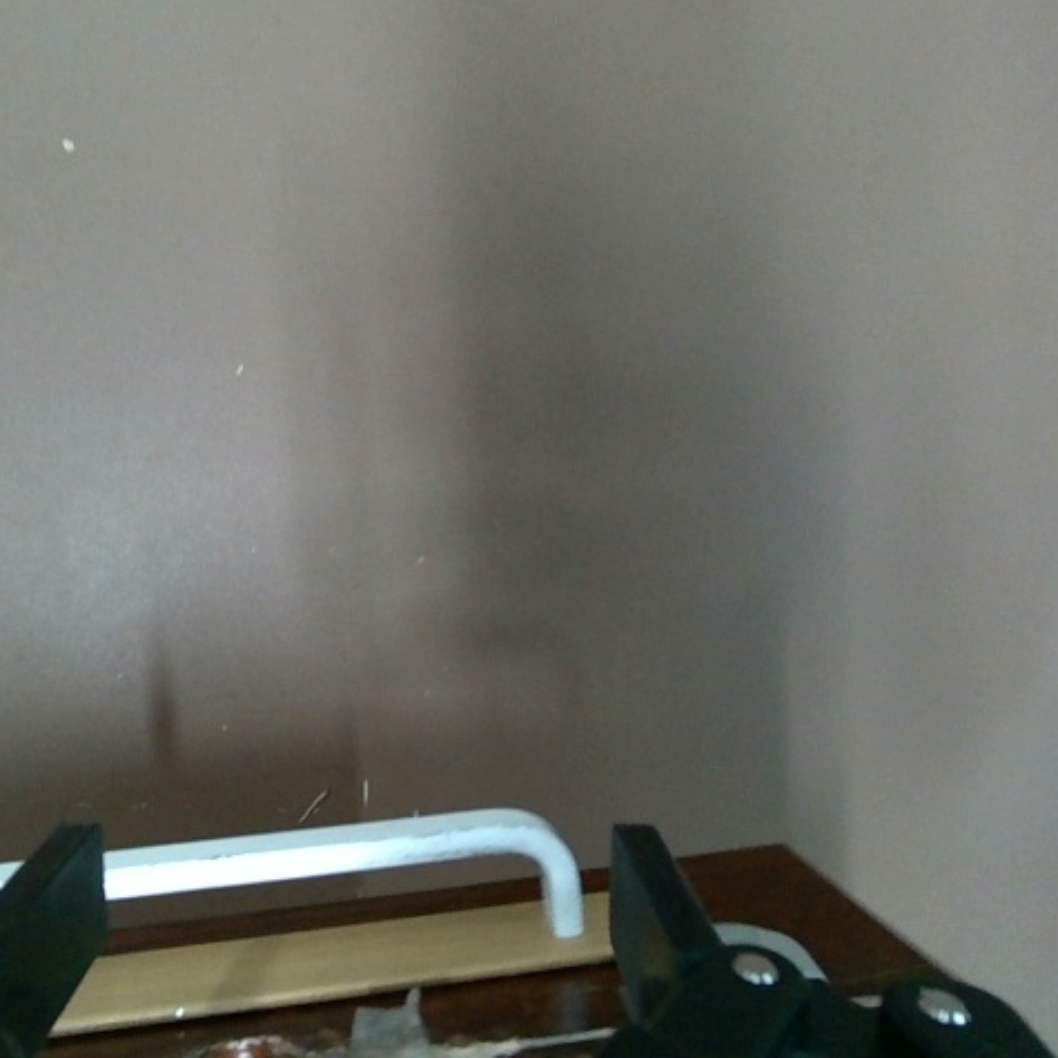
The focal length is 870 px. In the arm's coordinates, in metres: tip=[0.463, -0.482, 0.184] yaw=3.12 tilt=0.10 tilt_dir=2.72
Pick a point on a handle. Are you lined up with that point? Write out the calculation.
Handle: at (339, 858)
Spot straight below the gripper: (344, 626)
Offset right in the image ≈ -0.003 m
Offset up in the image ≈ -0.024 m
Image right, in the arm's axes = (cos(yaw), sin(yaw)) = (cos(3.12), sin(3.12)) = (-1.000, 0.022)
Image up, in the arm's axes = (-sin(yaw), cos(yaw)) = (-0.022, -1.000)
Move = offset right · image right + offset up · image up = -0.003 · (-1.000, 0.022) + (-0.024) · (-0.022, -1.000) = (0.004, 0.024) m
Target = tip + move = (0.463, -0.482) + (0.004, 0.024) = (0.467, -0.458) m
Length of the move = √(0.004² + 0.024²) = 0.024 m
Lined up (within 0.02 m)? 0.024 ≥ 0.02, so no
